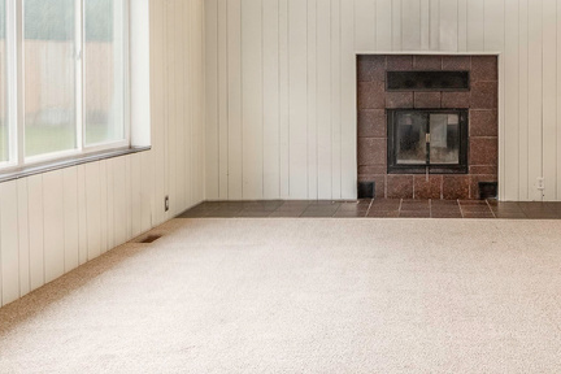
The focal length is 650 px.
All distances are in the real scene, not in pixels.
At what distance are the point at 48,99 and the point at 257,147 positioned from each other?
281 cm

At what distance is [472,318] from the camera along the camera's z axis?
3.33 meters

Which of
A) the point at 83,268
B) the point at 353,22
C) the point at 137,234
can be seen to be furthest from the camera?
the point at 353,22

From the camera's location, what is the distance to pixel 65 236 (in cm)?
465

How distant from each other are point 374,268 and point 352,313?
87cm

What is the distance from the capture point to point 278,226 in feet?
19.1

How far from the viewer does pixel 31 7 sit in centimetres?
443

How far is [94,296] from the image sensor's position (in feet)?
13.5

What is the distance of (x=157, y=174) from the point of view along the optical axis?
6.04 metres

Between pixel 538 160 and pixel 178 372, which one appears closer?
pixel 178 372

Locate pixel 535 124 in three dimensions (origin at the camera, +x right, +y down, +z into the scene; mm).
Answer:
(2676, -643, 6531)

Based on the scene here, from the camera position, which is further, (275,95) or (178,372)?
(275,95)

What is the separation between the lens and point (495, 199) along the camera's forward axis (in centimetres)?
675

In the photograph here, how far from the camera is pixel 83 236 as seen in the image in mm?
4876

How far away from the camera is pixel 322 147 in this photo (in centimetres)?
707

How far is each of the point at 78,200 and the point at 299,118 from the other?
2850 mm

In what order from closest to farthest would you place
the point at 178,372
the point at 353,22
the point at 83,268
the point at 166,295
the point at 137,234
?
the point at 178,372 < the point at 166,295 < the point at 83,268 < the point at 137,234 < the point at 353,22

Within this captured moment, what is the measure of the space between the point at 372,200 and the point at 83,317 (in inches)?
147

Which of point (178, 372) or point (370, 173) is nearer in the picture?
point (178, 372)

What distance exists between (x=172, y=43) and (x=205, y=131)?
128 centimetres

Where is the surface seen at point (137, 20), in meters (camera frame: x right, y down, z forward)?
(-1.16, -1.41, 5.71)

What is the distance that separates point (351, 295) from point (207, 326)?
81 centimetres

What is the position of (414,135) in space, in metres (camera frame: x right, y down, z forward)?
(1.43, -0.54, 6.89)
